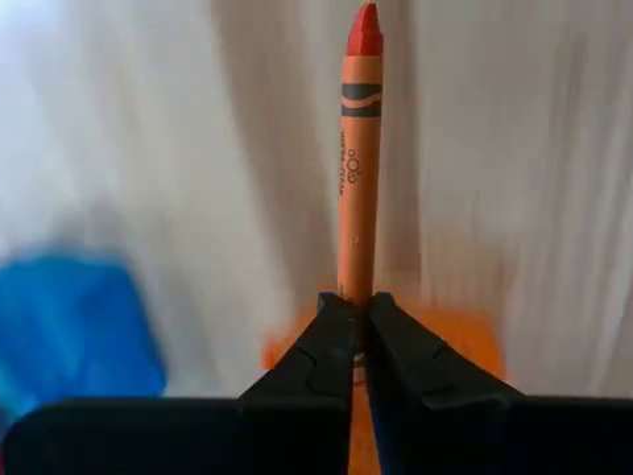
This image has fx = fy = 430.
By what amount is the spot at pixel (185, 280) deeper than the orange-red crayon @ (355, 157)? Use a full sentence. The extra depth of the spot at pixel (185, 280) over the orange-red crayon @ (355, 157) is 0.196 m.
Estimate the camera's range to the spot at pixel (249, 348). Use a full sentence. By my estimate, the spot at pixel (249, 348) is 0.296 m from the camera.
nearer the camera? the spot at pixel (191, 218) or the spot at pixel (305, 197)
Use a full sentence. In this photo, of the spot at pixel (191, 218) and the spot at pixel (305, 197), the one closer to the camera is the spot at pixel (305, 197).
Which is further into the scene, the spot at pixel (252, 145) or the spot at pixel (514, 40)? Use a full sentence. Of the pair the spot at pixel (252, 145) and the spot at pixel (514, 40), the one farther out is the spot at pixel (252, 145).
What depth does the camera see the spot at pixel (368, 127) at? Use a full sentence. In camera coordinates, the spot at pixel (368, 127) has a depth of 0.084 m.
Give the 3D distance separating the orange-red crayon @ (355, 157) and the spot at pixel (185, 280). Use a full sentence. Between the orange-red crayon @ (355, 157) and the spot at pixel (185, 280), the distance is 0.222 m.
